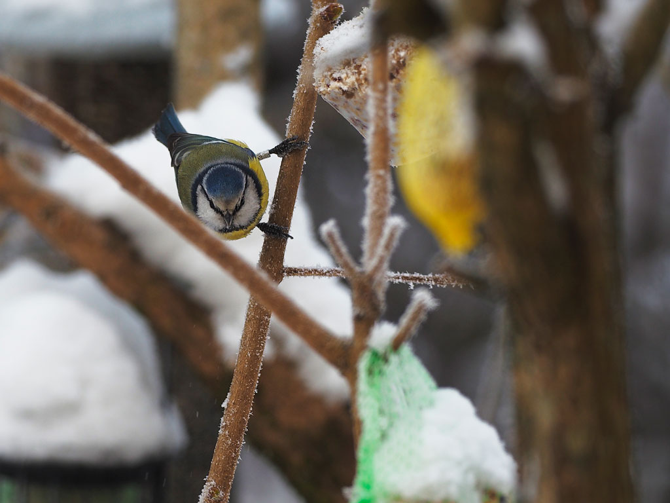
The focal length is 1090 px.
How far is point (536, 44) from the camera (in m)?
0.197
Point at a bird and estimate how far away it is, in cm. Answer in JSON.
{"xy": [221, 178], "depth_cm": 38.5}
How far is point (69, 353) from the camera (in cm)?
56.3
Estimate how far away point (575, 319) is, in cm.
20.1
